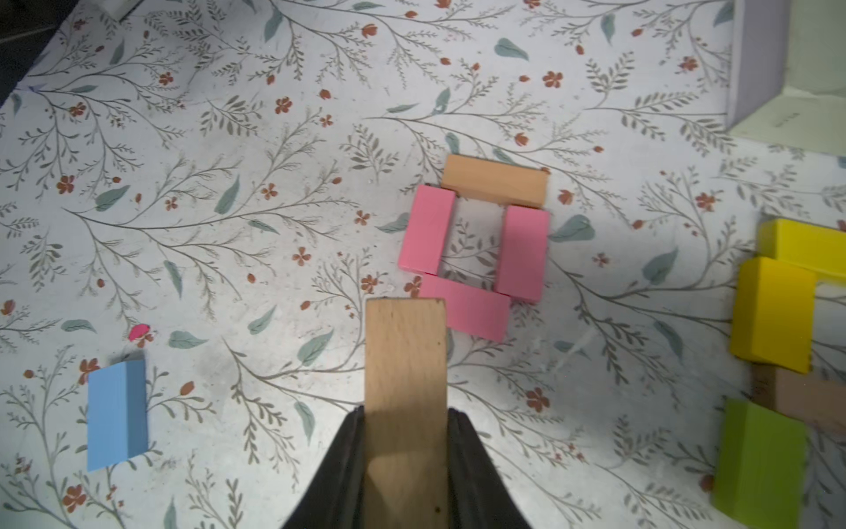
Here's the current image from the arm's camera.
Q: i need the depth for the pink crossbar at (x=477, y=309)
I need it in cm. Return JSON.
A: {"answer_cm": 19.7}
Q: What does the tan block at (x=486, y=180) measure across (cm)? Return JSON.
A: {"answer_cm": 2.8}
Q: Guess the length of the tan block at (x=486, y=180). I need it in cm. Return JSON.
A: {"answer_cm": 7.5}
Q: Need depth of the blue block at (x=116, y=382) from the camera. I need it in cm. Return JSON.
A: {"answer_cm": 20.6}
